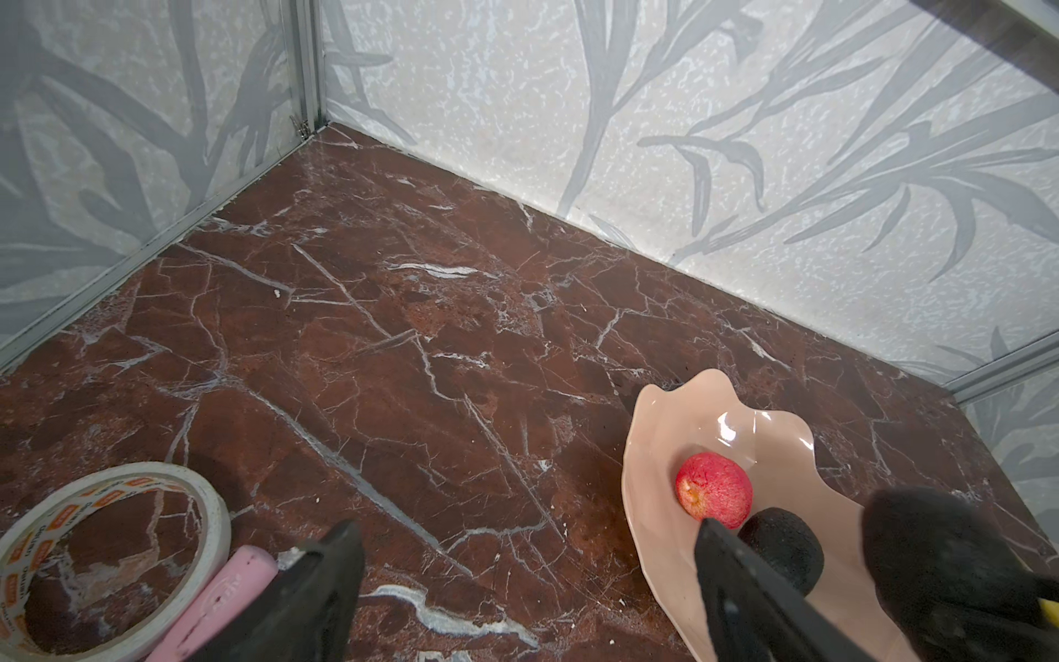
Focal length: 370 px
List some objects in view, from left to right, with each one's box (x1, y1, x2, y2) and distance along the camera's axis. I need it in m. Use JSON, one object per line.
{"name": "pink marker", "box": [146, 546, 278, 662], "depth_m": 0.206}
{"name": "pink scalloped bowl", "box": [622, 370, 917, 662], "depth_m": 0.372}
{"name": "red fruit", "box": [675, 452, 752, 530], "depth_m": 0.311}
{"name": "black round fruit", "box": [738, 507, 824, 596], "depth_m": 0.293}

